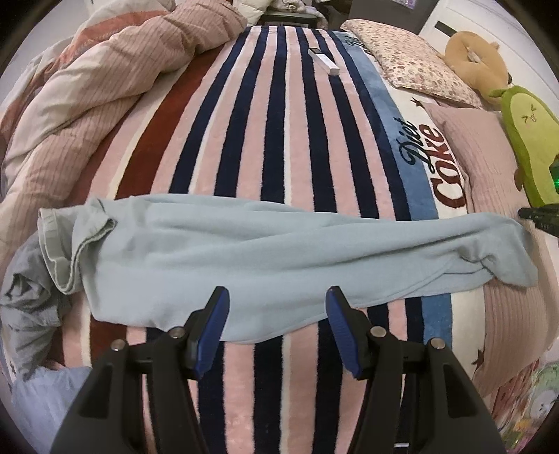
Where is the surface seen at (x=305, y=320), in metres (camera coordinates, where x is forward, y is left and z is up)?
(0.236, -0.032, -0.099)

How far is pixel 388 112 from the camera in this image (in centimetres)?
38.3

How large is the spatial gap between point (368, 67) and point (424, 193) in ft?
1.52

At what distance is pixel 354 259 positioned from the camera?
0.857 feet

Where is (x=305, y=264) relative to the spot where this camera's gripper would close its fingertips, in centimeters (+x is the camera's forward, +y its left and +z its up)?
(12.5, -3.3, 0.0)

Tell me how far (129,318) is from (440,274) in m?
0.44

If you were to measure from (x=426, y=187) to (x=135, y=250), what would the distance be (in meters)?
0.48

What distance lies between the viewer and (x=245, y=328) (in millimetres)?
227

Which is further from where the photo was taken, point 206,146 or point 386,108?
point 386,108

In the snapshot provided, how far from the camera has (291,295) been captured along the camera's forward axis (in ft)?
0.78

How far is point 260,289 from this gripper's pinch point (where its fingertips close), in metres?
0.11

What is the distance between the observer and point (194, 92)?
1.252 feet

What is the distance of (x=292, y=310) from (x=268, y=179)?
0.18 meters

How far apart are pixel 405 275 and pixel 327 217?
13.8 centimetres

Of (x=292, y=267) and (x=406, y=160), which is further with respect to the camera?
(x=406, y=160)

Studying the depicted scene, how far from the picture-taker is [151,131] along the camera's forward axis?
1.086ft

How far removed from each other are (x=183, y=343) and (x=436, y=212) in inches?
15.63

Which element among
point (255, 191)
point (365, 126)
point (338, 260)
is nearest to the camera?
point (338, 260)

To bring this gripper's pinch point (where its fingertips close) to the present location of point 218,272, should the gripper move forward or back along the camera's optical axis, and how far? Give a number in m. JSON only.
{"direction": "forward", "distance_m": 0.116}

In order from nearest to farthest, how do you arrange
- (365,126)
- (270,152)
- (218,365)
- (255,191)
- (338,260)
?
(218,365) < (338,260) < (255,191) < (270,152) < (365,126)

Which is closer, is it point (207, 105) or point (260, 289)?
point (260, 289)

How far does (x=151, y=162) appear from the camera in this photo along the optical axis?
0.30 meters

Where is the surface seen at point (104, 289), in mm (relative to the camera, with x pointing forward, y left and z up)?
(217, 237, -75)

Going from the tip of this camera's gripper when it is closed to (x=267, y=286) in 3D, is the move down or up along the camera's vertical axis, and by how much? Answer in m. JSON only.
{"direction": "down", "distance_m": 0.025}

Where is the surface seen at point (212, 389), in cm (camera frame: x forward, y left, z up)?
(19.6, 7.6, -18.1)

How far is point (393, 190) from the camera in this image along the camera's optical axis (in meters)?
0.31

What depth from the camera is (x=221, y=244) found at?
0.859 ft
